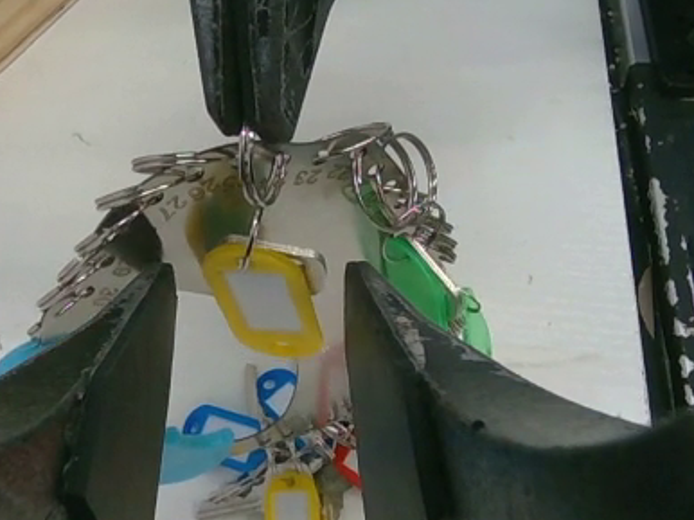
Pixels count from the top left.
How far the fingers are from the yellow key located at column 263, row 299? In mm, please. 10 millimeters
